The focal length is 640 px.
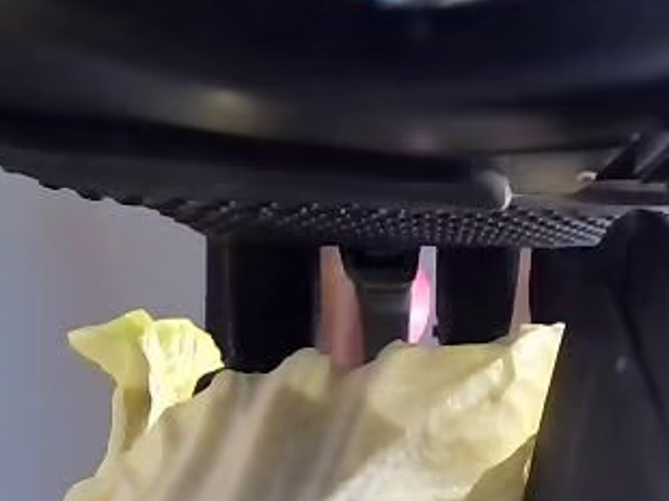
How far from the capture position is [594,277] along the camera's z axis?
0.207 ft

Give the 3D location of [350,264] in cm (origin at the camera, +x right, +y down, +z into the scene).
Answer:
(0.3, 0.3, 12.0)

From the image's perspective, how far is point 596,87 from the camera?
0.049 metres

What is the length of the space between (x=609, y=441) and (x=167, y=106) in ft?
0.160

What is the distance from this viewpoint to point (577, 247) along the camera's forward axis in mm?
92

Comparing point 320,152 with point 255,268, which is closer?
point 320,152

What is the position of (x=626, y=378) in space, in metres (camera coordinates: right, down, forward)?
(0.027, 0.011, 0.055)

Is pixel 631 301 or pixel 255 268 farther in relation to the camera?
pixel 255 268

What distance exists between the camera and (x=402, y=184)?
65mm

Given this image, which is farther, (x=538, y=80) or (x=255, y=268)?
(x=255, y=268)

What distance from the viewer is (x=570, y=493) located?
0.062 metres

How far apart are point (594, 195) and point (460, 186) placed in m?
0.015

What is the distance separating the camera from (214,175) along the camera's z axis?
6.6cm

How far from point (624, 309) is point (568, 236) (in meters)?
0.030

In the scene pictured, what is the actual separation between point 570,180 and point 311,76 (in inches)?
1.09

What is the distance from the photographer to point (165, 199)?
0.075 meters

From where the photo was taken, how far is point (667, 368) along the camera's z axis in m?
0.050

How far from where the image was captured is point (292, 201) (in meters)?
0.073

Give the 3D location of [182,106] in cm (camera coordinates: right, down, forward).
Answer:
(-1.2, -1.1, 5.8)
